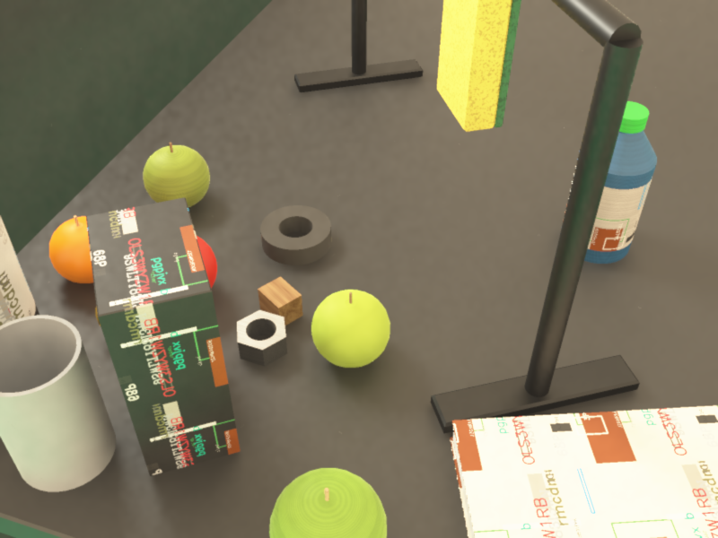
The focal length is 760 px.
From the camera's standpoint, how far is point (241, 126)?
2.883 ft

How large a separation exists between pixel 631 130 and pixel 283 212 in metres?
0.321

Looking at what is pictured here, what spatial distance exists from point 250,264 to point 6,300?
0.216 metres

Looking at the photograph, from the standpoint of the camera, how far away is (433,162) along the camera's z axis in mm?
826

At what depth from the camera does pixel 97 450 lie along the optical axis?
52.5 cm

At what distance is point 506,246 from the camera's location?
28.43 inches

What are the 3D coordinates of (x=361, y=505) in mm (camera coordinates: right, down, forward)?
(1, 140, 450)

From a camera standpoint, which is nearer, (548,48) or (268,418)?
(268,418)

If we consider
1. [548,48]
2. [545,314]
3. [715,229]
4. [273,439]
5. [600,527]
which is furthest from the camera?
[548,48]

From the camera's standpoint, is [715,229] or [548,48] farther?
[548,48]

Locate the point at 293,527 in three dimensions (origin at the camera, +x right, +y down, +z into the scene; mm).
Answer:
(-38, 151, 442)

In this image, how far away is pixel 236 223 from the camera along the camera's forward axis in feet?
2.448

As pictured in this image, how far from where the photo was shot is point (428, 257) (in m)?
0.709

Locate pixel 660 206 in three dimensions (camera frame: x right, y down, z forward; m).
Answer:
(0.305, -0.063, 0.769)

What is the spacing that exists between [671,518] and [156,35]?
0.997m

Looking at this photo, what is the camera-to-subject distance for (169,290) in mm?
441

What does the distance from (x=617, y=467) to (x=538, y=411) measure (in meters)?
0.076

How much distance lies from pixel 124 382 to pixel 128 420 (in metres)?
0.117

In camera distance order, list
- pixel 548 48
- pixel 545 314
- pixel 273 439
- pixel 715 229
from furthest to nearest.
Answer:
1. pixel 548 48
2. pixel 715 229
3. pixel 273 439
4. pixel 545 314

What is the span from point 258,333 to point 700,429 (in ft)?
1.132

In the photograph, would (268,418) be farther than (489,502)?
Yes

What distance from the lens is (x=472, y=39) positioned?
20.09 inches

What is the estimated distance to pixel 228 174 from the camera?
808mm
